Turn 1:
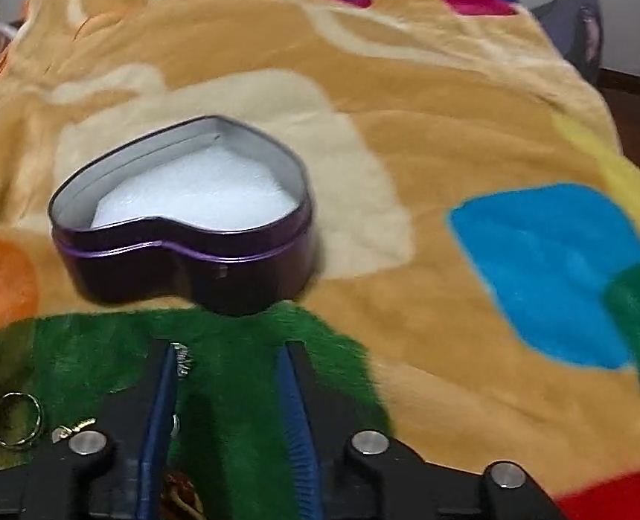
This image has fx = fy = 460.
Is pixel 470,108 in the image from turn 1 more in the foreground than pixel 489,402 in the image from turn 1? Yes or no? No
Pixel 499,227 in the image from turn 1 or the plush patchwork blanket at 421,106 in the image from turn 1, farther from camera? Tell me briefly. The farther one is the plush patchwork blanket at 421,106 in the image from turn 1.
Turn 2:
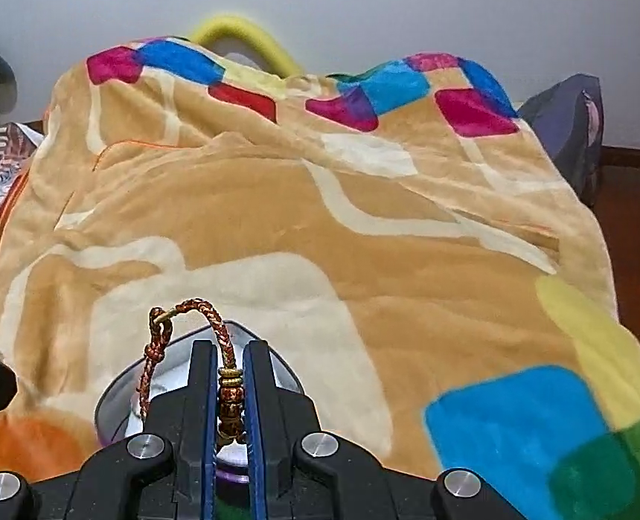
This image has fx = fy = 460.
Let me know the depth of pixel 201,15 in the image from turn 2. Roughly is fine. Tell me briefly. Pixel 201,15 in the image from turn 2 sits about 128 centimetres away.
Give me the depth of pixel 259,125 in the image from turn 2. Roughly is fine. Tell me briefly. Somewhere near 56 centimetres.
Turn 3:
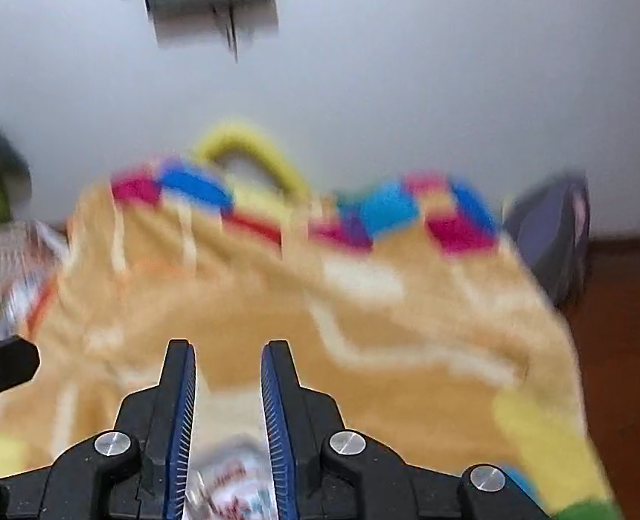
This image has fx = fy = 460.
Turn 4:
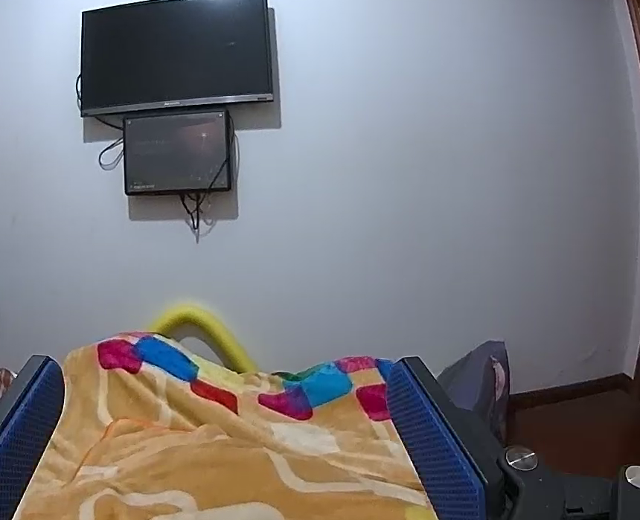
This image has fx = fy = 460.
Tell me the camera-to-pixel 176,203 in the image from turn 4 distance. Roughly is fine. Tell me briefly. I'd say 161 centimetres.
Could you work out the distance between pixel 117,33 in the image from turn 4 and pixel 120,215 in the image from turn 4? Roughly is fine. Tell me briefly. The distance is about 70 centimetres.
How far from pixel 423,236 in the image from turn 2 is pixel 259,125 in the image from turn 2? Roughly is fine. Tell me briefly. Looks like 31 centimetres.
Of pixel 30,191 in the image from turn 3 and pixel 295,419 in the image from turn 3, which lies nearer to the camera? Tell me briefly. Looks like pixel 295,419 in the image from turn 3.
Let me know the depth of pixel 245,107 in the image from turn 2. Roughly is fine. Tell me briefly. That's 61 centimetres.
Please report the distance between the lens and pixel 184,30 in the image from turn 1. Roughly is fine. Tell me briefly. It's about 29 centimetres away.
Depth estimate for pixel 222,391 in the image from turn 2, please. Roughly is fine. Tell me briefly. Its depth is about 11 centimetres.
